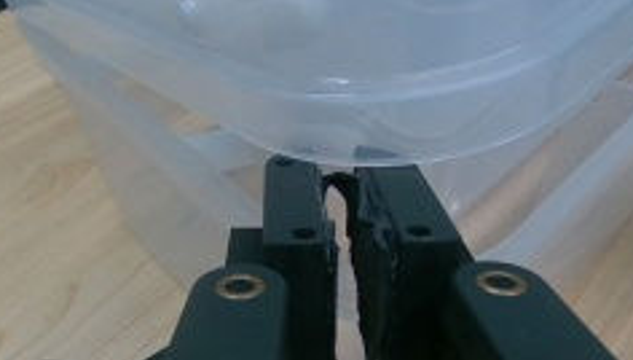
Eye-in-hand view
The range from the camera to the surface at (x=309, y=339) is 3.4in.
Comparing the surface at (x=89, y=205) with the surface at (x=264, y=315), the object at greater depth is the surface at (x=89, y=205).
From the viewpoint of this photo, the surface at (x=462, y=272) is 3.2in away.
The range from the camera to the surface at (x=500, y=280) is 3.2in.
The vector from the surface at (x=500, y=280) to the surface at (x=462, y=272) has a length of 0.2in.
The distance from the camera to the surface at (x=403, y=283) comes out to 3.3in.
